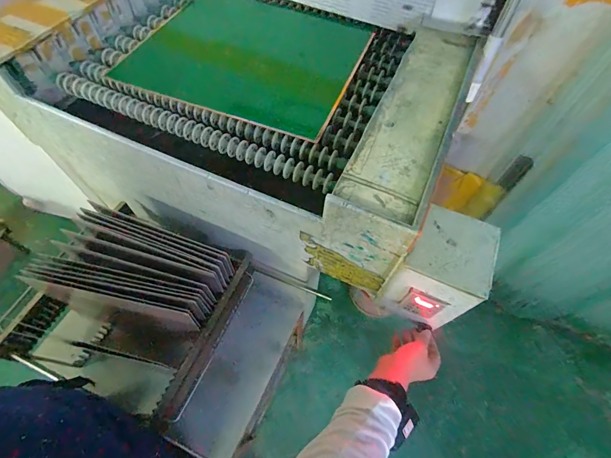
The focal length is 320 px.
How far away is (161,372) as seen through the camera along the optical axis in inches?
33.91

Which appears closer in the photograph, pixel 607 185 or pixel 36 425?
pixel 36 425

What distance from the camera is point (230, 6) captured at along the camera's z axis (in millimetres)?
919

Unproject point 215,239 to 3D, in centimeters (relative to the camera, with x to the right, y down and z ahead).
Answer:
(-23.2, 2.8, 84.3)

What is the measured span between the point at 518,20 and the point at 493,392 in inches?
51.30

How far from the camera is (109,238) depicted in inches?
28.28

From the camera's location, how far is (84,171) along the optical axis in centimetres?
85.3

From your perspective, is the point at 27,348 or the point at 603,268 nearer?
the point at 27,348

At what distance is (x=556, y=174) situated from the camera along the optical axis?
34.42 inches

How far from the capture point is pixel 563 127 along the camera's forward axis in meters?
0.792

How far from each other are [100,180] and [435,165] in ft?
2.699

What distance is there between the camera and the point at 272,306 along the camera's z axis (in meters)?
0.988

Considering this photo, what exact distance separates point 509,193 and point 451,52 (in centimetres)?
52.0

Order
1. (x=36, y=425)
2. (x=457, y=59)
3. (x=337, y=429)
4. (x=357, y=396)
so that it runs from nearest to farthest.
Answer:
(x=337, y=429) < (x=357, y=396) < (x=36, y=425) < (x=457, y=59)

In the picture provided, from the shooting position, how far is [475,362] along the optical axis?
4.966 feet

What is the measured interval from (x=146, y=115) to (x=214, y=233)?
0.314 m

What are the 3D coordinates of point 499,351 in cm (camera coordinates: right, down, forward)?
(90.4, 56.8, 150.9)

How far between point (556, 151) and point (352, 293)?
2.981 ft

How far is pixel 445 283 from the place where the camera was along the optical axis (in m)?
0.482

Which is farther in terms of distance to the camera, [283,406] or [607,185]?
[283,406]

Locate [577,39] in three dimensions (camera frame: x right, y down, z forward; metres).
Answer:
(0.549, -0.381, 0.655)

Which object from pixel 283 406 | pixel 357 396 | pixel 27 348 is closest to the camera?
pixel 357 396

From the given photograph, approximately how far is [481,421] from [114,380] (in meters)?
1.221
